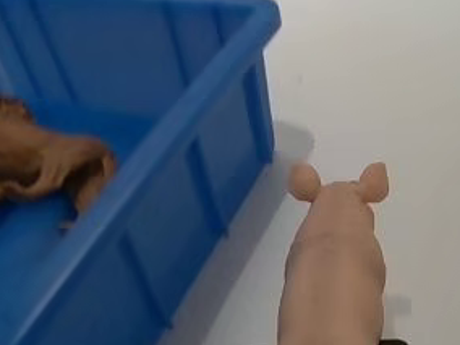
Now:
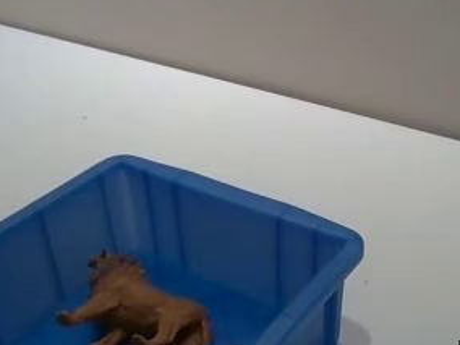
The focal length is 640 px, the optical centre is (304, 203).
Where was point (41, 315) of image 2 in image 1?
out of view
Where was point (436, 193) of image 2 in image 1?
out of view
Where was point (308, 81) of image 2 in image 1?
out of view
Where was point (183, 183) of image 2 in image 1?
out of view
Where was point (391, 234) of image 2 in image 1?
[322, 25]
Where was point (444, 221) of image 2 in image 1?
[384, 1]
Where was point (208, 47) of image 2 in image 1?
out of view
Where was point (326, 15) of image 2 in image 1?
out of view
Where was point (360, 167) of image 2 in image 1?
out of view
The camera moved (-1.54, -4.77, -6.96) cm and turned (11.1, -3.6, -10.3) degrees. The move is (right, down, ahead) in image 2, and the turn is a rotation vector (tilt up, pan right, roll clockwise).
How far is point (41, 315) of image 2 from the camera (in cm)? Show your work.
In image 1: out of view, so can't triangulate
Estimated depth ≈ 37.4 cm
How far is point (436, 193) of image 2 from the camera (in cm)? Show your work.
In image 1: out of view, so can't triangulate
Estimated depth ≈ 50.3 cm
